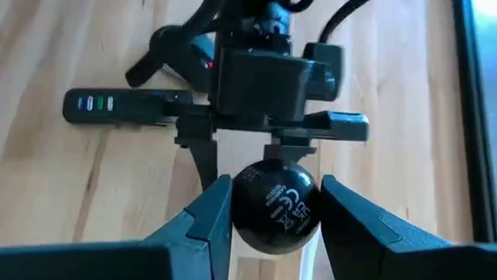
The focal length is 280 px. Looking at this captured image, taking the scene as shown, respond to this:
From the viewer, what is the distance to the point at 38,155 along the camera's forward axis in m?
0.304

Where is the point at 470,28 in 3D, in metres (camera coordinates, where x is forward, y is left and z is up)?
(0.449, -0.371, 0.187)

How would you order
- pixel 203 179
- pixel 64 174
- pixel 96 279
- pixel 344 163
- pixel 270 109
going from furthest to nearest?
pixel 344 163, pixel 64 174, pixel 203 179, pixel 270 109, pixel 96 279

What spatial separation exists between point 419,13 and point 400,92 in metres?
0.160

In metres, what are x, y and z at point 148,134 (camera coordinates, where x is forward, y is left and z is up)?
(0.331, 0.119, 0.007)

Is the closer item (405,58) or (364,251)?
(364,251)

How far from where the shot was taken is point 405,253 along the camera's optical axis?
0.171 ft

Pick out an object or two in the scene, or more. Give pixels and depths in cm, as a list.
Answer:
- round end cap (272, 205): 9.1 cm

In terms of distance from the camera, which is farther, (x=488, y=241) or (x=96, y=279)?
(x=488, y=241)

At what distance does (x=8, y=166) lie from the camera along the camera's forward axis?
29.6 centimetres

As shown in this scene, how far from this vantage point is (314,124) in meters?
0.207

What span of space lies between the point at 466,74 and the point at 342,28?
214 mm

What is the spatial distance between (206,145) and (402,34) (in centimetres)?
40.6

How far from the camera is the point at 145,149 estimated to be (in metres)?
0.324

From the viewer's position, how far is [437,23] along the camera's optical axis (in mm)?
455

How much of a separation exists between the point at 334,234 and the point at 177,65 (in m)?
0.305

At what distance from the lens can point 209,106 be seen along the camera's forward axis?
199 millimetres

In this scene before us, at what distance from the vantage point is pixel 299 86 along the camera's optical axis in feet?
0.506
